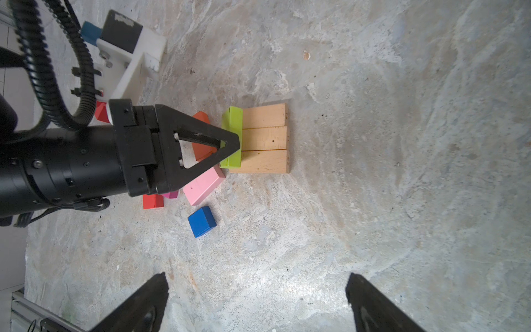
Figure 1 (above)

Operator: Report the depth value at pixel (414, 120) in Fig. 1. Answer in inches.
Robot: 6.8 inches.
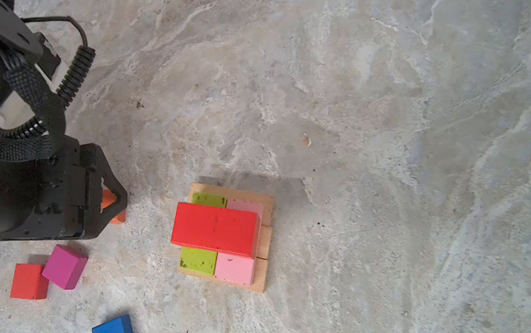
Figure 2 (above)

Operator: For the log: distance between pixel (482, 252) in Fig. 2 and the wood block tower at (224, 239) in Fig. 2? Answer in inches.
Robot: 7.6 inches.
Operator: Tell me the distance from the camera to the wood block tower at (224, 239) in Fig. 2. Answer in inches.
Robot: 9.0 inches.
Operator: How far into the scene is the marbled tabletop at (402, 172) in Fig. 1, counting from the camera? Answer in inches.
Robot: 6.9 inches.
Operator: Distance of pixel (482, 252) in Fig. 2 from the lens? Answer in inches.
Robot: 10.8 inches.
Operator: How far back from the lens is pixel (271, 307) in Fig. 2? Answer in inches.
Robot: 10.6 inches.
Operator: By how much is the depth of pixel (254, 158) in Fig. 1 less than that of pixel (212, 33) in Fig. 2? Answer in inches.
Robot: 5.1 inches.
